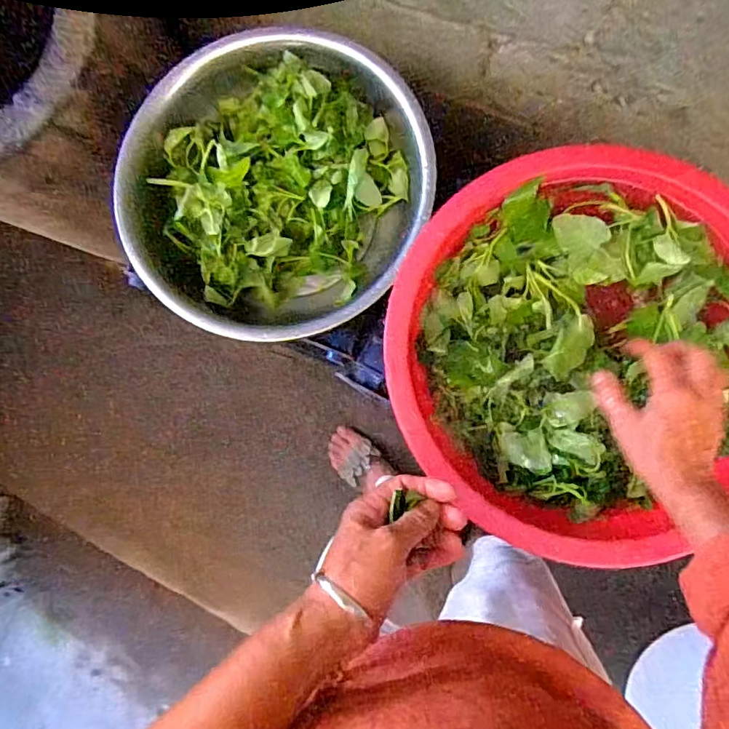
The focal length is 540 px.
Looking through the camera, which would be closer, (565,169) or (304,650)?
(304,650)

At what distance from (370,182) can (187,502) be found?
81.3cm

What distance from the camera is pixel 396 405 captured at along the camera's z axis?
0.506m

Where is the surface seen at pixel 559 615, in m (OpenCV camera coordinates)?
(0.184, 0.237, 0.512)

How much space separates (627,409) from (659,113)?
1.211 feet

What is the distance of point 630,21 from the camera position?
50.0cm

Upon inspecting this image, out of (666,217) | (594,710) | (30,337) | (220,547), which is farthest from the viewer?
(30,337)

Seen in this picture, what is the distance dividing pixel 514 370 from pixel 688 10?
1.132ft

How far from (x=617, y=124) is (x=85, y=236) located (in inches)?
28.93

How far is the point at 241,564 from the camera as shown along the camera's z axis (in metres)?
1.128

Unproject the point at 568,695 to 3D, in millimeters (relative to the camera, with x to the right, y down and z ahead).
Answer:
(135, 219, 360)

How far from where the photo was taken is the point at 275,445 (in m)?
1.135

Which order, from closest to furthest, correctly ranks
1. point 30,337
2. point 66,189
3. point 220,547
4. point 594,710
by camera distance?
point 594,710, point 66,189, point 220,547, point 30,337

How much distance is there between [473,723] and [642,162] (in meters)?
0.485

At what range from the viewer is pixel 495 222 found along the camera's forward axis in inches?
21.16

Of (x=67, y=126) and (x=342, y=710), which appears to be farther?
(x=67, y=126)

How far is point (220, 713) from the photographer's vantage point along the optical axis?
29.6cm

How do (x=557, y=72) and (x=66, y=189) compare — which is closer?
(x=557, y=72)

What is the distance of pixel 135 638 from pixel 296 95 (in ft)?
4.102

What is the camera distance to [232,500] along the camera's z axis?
114.7cm

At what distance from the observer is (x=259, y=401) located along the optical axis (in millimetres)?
1140

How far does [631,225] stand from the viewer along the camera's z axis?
1.745ft

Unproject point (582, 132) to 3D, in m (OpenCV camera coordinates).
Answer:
(0.284, -0.303, 0.707)
